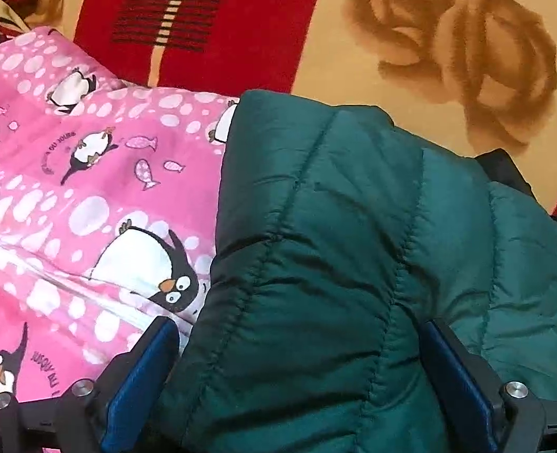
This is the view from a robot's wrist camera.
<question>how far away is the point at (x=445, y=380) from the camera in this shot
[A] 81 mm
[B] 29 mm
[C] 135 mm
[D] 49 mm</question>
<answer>A</answer>
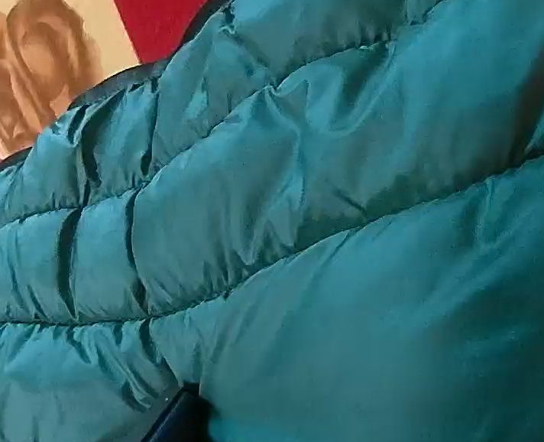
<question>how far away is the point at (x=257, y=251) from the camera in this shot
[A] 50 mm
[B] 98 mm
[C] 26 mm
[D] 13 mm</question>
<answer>B</answer>
